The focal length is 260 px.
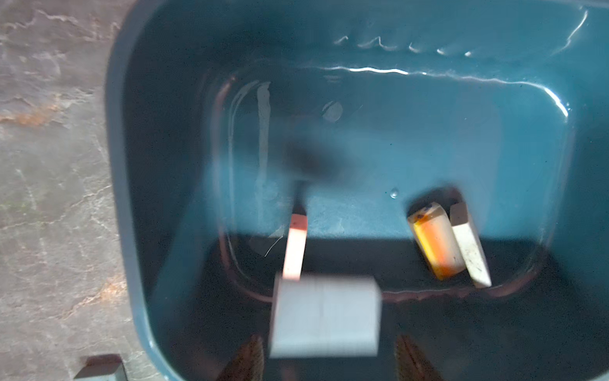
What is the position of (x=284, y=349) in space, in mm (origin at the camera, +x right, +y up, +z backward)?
(-10, -76, -133)

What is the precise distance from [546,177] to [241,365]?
0.202 meters

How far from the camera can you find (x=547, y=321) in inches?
5.64

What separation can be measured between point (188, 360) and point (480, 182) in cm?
18.5

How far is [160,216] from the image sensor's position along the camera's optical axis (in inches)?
4.67

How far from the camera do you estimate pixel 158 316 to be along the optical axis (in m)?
0.112

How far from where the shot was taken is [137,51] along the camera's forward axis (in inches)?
3.57

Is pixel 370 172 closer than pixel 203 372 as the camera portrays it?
No

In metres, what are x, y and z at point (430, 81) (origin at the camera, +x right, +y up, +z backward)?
(0.073, 0.059, -0.146)

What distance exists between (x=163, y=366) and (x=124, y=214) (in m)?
0.059

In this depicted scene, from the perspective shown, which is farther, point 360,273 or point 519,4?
point 360,273

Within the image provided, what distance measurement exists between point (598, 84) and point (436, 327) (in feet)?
0.504

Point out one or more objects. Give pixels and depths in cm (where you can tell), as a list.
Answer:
- pink eraser [295, 246]: 14.0 cm
- grey-blue eraser [323, 317]
- orange eraser [435, 246]: 15.3 cm
- white eraser [468, 250]: 14.4 cm

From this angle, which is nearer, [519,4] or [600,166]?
[519,4]

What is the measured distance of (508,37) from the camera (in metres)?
0.119

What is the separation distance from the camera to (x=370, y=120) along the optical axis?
15.1 cm

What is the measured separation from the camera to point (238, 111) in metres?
0.150

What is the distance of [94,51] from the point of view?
148 millimetres
